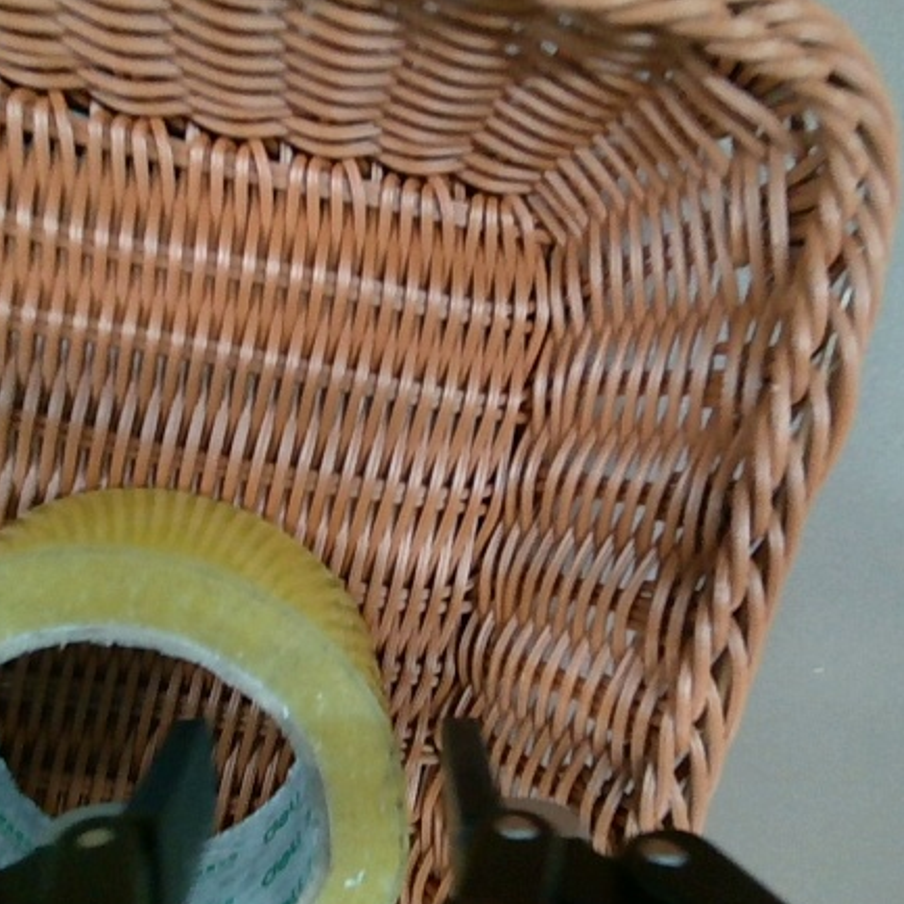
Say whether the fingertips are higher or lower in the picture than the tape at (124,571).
Lower.
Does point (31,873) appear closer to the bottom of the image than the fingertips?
Yes.
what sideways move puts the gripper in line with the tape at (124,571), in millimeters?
31 mm left.
